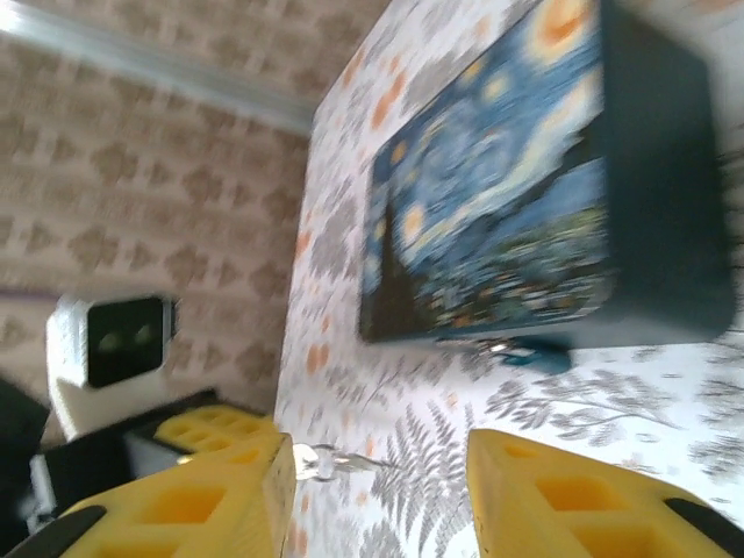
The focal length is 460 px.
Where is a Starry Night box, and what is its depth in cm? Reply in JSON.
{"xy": [546, 204], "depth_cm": 15.4}
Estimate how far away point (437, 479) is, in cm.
29.9
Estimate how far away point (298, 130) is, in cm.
86.1
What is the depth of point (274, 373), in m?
0.78
